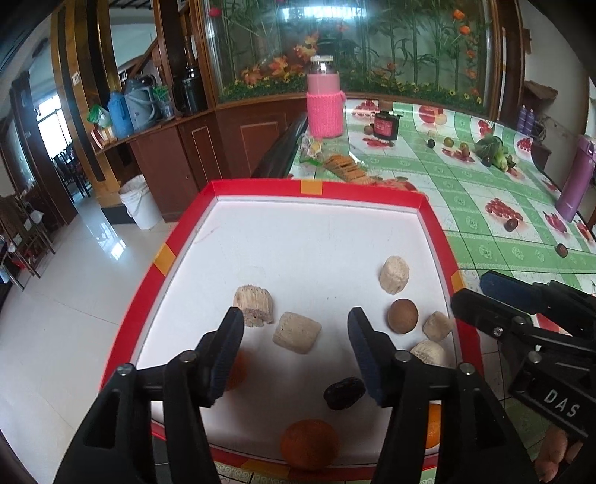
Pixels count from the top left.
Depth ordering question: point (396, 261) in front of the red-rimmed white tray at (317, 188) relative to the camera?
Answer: Yes
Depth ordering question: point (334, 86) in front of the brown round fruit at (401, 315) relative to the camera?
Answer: No
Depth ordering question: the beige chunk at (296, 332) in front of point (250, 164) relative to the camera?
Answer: Yes
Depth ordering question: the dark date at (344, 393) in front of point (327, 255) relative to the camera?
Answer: Yes
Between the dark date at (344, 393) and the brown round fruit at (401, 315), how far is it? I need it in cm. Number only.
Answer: 6.6
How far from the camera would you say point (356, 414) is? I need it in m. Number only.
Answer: 0.116
